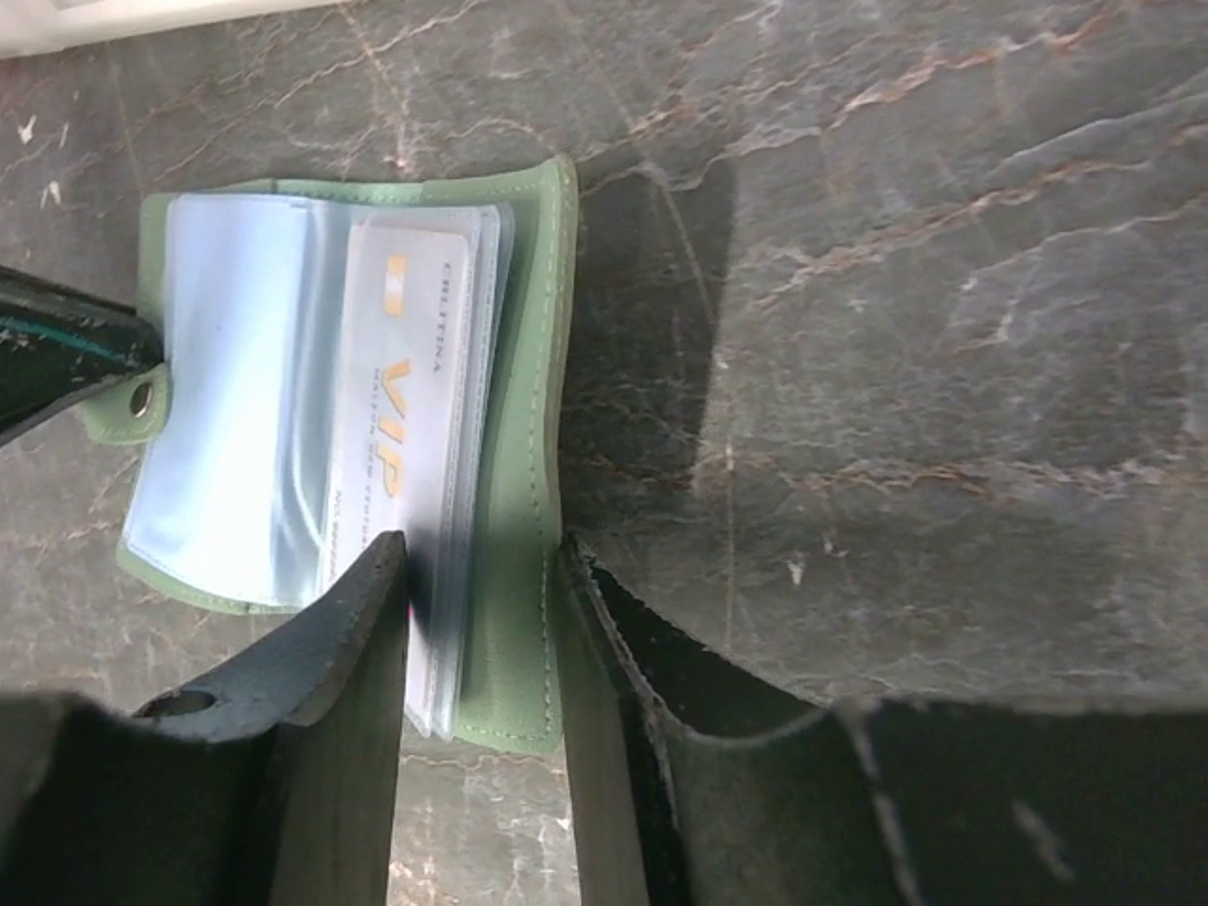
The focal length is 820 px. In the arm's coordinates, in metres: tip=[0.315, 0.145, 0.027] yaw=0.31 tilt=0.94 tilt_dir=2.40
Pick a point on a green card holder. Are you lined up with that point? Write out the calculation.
Green card holder: pixel (508, 708)
Going straight down, the gripper lands at: (485, 546)
Offset right in the image ~ 0.005 m
Offset up in the image ~ -0.030 m
Image right, in the arm's axes = (cos(yaw), sin(yaw)) = (cos(0.31), sin(0.31)) = (0.952, 0.305)
Image up, in the arm's axes = (-sin(yaw), cos(yaw)) = (-0.305, 0.952)
Move = offset right * image right + offset up * image up = 0.005 * (0.952, 0.305) + (-0.030) * (-0.305, 0.952) = (0.014, -0.027) m
Target = tip + move = (0.315, 0.145) + (0.014, -0.027) = (0.329, 0.118) m
Length of the move = sqrt(0.014**2 + (-0.027)**2) = 0.030 m
Lined up (within 0.02 m)? 0.030 >= 0.02, so no
